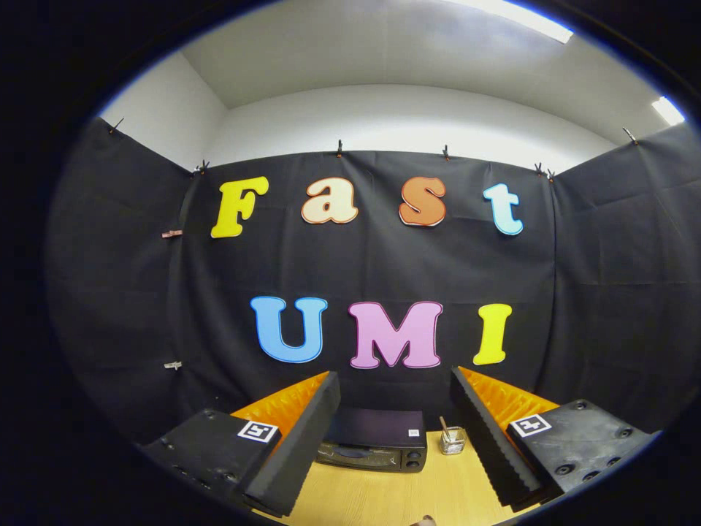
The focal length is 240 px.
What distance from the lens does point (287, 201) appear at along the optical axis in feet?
3.27

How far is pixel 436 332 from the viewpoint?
86.9 cm

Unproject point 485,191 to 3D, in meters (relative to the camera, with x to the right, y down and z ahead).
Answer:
(0.612, -0.400, 0.946)

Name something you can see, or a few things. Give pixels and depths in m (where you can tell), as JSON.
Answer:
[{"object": "toaster oven", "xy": [374, 440], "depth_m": 0.569}, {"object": "small glass jar", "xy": [453, 440]}, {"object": "wooden desk", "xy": [388, 497]}]

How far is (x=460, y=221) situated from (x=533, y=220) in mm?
423

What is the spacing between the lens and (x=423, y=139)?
105.9 cm

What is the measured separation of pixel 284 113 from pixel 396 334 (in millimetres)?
1561

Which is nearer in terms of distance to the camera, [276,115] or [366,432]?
[366,432]

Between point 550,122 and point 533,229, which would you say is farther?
point 550,122

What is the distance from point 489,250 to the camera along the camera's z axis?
0.90 metres

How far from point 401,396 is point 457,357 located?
0.30 meters

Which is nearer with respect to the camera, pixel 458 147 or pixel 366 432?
pixel 366 432

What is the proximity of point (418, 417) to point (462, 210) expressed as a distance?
991 millimetres

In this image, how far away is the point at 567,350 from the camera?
26.94 inches

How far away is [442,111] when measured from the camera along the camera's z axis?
110.8 cm

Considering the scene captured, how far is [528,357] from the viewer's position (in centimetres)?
80.7

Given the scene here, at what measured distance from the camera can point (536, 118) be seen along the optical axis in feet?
3.51

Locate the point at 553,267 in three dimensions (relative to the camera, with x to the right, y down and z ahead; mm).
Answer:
(986, 15, 865)
